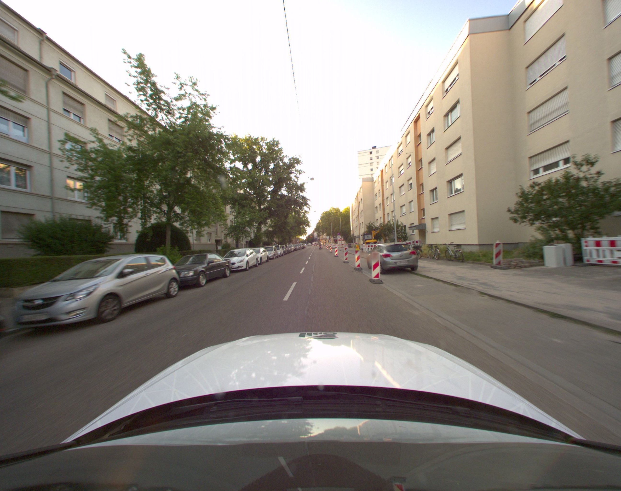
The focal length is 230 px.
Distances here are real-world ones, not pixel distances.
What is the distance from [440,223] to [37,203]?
29.9 meters

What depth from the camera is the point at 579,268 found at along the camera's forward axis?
866 cm

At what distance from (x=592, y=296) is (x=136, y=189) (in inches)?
762

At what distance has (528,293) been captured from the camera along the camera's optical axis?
19.0ft

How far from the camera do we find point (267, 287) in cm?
846

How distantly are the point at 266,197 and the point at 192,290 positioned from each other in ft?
93.0

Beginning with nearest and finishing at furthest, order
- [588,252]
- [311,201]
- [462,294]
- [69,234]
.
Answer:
[462,294] → [588,252] → [69,234] → [311,201]

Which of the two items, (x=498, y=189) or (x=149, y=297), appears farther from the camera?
(x=498, y=189)

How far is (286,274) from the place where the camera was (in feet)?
38.7

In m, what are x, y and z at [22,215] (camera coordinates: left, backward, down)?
(17.96, -14.29, -1.72)

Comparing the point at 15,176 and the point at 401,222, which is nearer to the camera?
the point at 15,176

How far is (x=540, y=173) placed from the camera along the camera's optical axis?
13914 millimetres

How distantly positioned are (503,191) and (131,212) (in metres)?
23.5

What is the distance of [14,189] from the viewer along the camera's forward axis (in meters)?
13.7

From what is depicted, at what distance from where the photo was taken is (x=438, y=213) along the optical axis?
2154 centimetres

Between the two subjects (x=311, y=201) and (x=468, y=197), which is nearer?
(x=468, y=197)

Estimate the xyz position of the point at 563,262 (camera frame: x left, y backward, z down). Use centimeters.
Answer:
(-1012, -947, 73)

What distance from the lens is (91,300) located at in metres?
4.82

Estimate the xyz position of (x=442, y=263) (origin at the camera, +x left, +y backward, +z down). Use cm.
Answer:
(-727, -1319, 108)

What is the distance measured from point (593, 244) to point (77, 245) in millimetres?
23693

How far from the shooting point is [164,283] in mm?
7200

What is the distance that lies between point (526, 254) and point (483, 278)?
5.63 metres

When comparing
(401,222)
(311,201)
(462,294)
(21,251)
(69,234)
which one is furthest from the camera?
(311,201)
